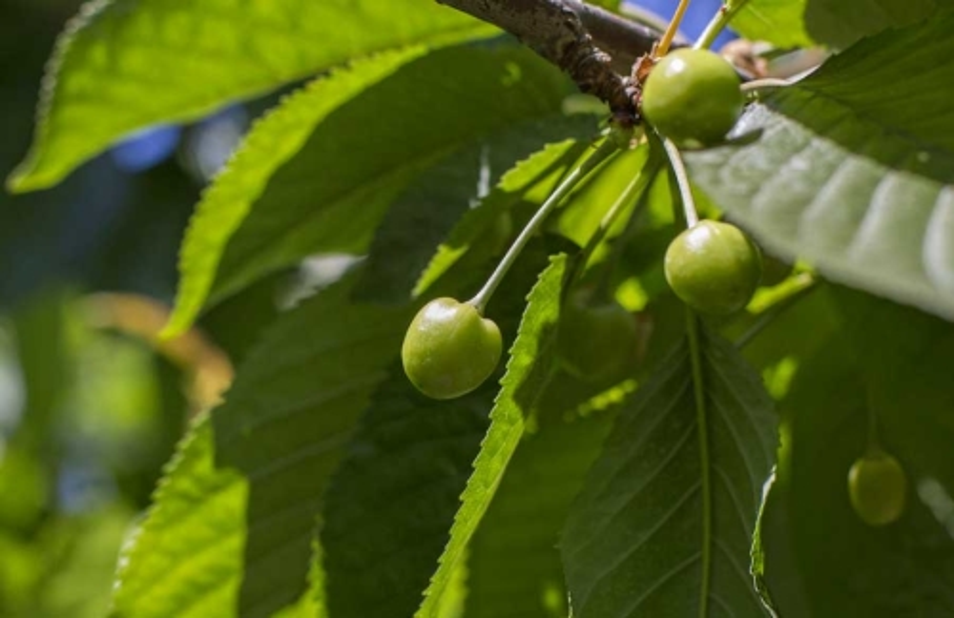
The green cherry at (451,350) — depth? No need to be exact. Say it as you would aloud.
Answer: Twenty-nine centimetres.
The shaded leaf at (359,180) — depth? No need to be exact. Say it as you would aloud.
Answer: Thirty-seven centimetres.
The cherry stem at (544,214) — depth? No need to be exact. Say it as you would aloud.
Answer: Thirty centimetres.
